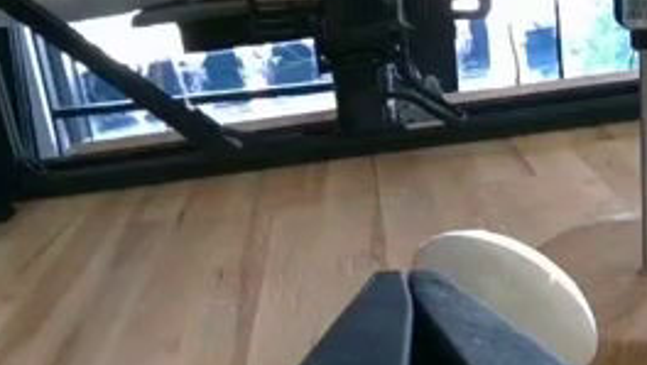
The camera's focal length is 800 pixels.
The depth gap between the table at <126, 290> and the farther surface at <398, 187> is 12 centimeters.
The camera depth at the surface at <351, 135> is 77 centimeters.
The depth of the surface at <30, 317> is 54 centimeters.
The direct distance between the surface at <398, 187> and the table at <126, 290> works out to 24 centimeters.
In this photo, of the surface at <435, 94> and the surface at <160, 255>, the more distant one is the surface at <435, 94>.
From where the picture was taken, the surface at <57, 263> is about 62 centimeters away.
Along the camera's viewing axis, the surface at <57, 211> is 73 centimeters out.
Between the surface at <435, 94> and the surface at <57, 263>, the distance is 39 centimeters.
